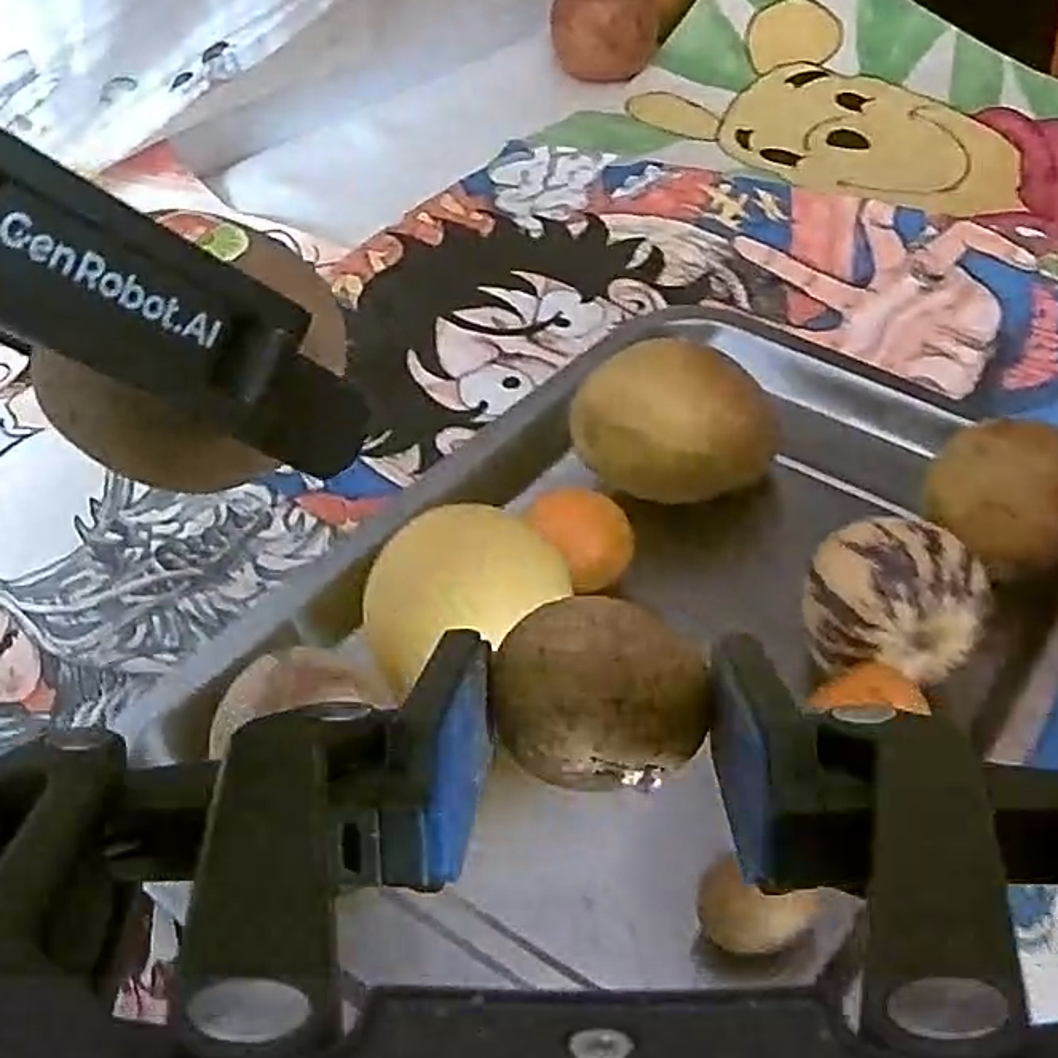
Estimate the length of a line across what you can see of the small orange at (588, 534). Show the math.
Real size ≈ 3.2 cm
Edge pixels: (555, 489), (620, 578)
Apparent size = sqrt((620 - 555)^2 + (578 - 489)^2) = 110 px
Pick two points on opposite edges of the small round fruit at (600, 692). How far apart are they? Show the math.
Real size ≈ 2.3 cm
Edge pixels: (600, 597), (600, 789)
Apparent size = 789 - 597 = 192 px
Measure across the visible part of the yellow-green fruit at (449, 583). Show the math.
Real size ≈ 5.2 cm
Edge pixels: (365, 634), (535, 532)
Apparent size = sqrt((535 - 365)^2 + (634 - 532)^2) = 198 px
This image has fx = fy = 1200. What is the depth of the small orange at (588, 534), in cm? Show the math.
Depth = focal length * real size / apparent size = 1200 * 3.2 / 110 = 34.9 cm
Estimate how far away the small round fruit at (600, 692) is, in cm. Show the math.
Depth = focal length * real size / apparent size = 1200 * 2.3 / 192 = 14.4 cm
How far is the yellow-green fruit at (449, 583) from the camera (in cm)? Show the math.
Depth = focal length * real size / apparent size = 1200 * 5.2 / 198 = 31.5 cm
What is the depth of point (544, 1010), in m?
0.057
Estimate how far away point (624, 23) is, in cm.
63.7
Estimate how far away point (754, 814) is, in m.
0.102
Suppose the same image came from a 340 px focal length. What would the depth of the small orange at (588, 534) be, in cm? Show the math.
Depth = focal length * real size / apparent size = 340 * 3.2 / 110 = 9.9 cm
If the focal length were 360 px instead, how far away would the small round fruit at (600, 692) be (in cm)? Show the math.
Depth = focal length * real size / apparent size = 360 * 2.3 / 192 = 4.3 cm
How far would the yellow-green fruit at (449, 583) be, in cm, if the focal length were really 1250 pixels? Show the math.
Depth = focal length * real size / apparent size = 1250 * 5.2 / 198 = 32.8 cm
